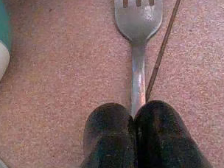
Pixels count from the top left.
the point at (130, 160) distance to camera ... 6.8 centimeters.
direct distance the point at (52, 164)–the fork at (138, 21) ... 7.6 centimeters.
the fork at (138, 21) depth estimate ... 13.9 centimeters.
